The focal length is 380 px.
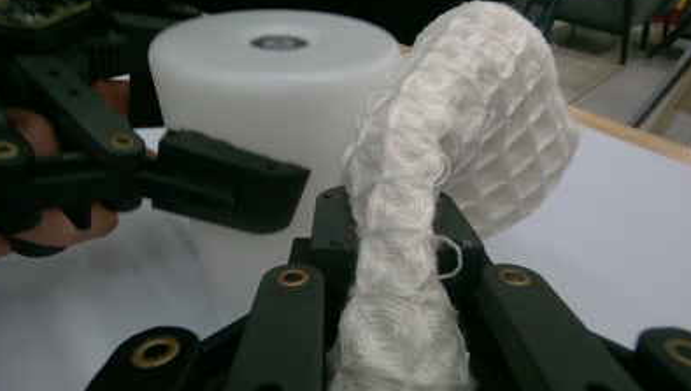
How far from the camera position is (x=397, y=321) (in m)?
0.06

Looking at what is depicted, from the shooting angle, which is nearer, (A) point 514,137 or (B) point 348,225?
(B) point 348,225

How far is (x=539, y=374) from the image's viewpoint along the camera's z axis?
51 mm

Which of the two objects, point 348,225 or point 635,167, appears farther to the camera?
point 635,167

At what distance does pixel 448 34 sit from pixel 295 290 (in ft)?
0.25

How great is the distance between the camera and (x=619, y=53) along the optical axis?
9.291 ft

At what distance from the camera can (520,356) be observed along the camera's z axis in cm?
5.6

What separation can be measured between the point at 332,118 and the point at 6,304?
0.20 metres

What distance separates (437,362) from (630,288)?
231mm

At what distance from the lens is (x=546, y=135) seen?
12.5 cm

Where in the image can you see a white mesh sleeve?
(400, 206)

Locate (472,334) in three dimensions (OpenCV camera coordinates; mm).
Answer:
(25, 28, 75)

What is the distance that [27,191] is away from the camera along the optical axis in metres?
0.11

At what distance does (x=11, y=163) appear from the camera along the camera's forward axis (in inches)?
3.99

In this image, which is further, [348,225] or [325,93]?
[325,93]

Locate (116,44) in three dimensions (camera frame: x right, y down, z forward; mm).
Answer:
(-89, -59, 149)

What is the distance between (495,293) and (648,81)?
125.65 inches

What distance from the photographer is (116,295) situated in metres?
0.21
